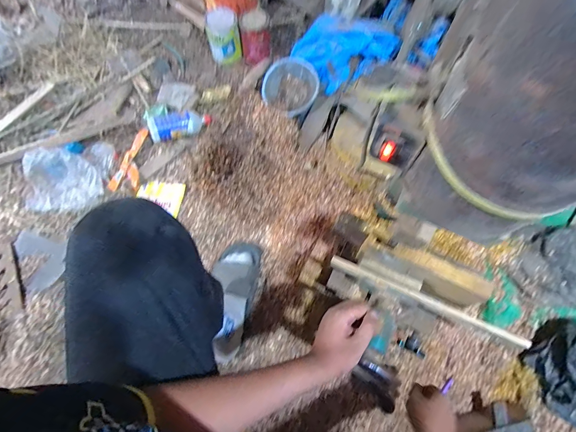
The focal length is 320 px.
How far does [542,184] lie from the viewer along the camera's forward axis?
18.0cm

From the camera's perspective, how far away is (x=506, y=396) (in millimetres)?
719

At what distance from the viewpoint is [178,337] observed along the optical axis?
16.63 inches

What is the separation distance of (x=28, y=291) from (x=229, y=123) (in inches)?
28.53

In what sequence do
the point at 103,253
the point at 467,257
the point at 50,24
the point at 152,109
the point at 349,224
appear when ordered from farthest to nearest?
1. the point at 50,24
2. the point at 152,109
3. the point at 467,257
4. the point at 349,224
5. the point at 103,253

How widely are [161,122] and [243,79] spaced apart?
32.5 cm

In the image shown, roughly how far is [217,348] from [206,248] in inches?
10.97

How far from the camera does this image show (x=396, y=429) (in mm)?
725

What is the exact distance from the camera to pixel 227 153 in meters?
0.987

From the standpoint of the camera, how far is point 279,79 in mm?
1004

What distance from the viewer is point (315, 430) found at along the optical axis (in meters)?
0.710

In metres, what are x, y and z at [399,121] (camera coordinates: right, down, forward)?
(0.085, -0.072, 0.242)

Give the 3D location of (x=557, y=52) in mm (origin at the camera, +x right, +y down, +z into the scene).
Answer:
(105, -64, 123)

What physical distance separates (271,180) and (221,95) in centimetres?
36.8

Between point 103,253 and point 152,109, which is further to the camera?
point 152,109

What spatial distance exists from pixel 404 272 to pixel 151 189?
28.87 inches

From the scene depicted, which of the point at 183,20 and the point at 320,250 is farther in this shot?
the point at 183,20

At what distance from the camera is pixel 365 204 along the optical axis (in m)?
0.732

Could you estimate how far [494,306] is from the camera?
0.681 meters

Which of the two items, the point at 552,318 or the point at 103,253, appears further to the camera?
the point at 552,318

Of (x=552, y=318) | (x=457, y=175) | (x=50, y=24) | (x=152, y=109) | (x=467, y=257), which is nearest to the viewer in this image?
(x=457, y=175)

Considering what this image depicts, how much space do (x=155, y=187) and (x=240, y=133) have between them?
308 mm

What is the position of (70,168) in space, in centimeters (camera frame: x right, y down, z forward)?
(-63.4, -14.0, 92.0)
